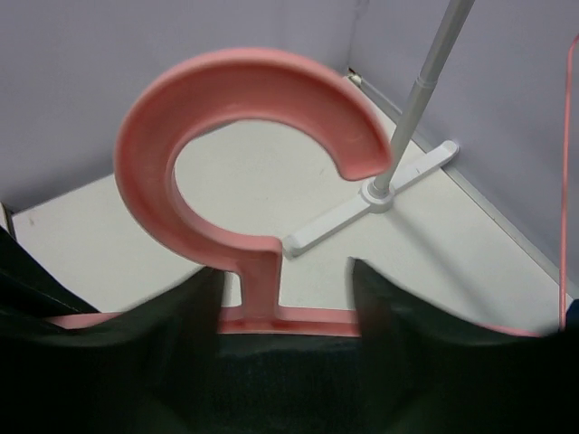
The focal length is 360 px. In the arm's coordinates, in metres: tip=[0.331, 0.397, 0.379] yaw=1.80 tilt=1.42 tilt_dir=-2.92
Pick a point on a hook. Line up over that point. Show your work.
Hook: at (253, 86)
Where the gripper would land: (286, 265)
Error right in the picture ≈ -0.007 m
Error up in the picture ≈ -0.007 m (as if seen from straight overhead; perspective puts the point's pixel above the landing spot)
Picture right, in the arm's axes = (cos(yaw), sin(yaw)) = (cos(1.80), sin(1.80)) = (-0.227, 0.974)
Picture up, in the arm's axes = (-sin(yaw), cos(yaw)) = (-0.974, -0.227)
Move = error right × picture right + error up × picture up = -0.007 × (-0.227, 0.974) + (-0.007) × (-0.974, -0.227) = (0.008, -0.005) m
Target = tip + move = (0.331, 0.397) + (0.008, -0.005) = (0.339, 0.392) m
Distance to move = √(0.008² + (-0.005)²) = 0.009 m
Lined up already (within 0.02 m)? 0.009 < 0.02, so yes
